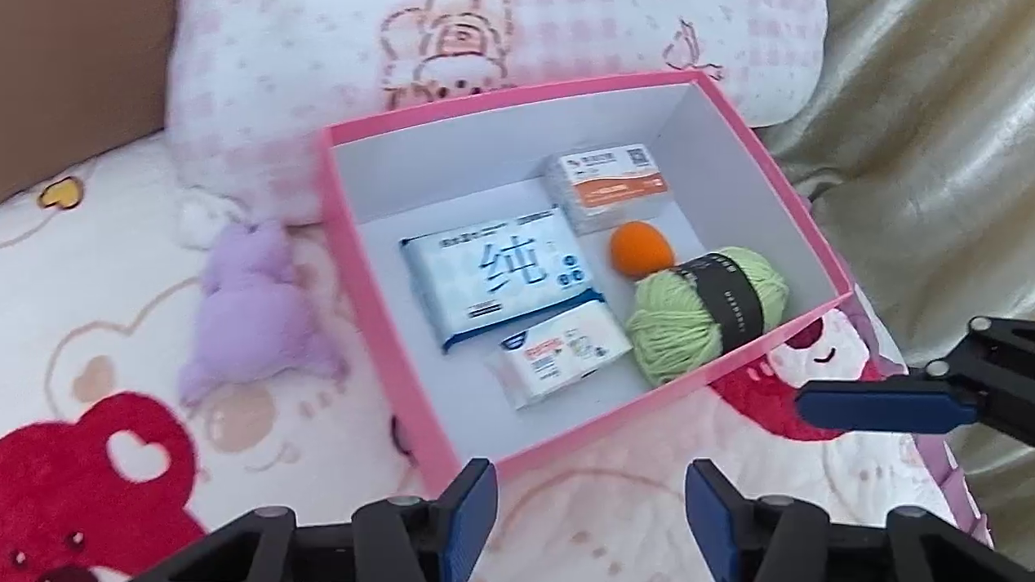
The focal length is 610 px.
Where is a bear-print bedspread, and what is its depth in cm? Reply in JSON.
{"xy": [91, 350], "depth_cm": 29.7}
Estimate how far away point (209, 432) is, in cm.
31.5
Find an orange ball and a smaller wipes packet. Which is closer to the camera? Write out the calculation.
Orange ball: at (639, 248), depth ≈ 43.1 cm
Smaller wipes packet: at (560, 354), depth ≈ 38.9 cm
Compare the depths: 38.9 < 43.1
Closer: smaller wipes packet
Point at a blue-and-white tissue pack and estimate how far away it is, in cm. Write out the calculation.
Position in the image: (499, 277)
Edge pixels: (419, 296), (577, 246)
Span in the image = √((577 - 419)² + (296 - 246)²) = 166 px
True span ≈ 11.3 cm
Depth = focal length × true span / span in the image = 610 × 11.3 / 166 = 41.5 cm
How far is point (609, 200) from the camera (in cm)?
44.1
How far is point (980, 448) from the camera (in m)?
0.676
